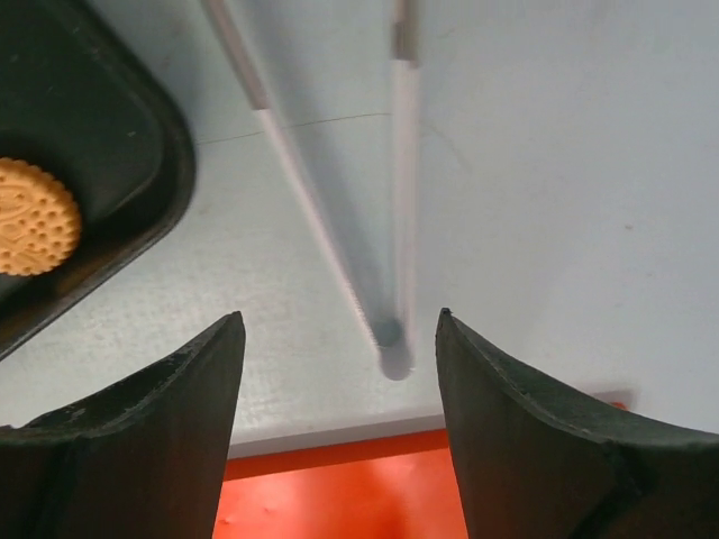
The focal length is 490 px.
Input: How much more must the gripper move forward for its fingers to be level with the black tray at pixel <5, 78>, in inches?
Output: 3.0 in
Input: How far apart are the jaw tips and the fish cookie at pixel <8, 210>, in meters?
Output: 0.134 m
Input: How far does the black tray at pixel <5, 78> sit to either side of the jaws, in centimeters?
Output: left 11.7 cm
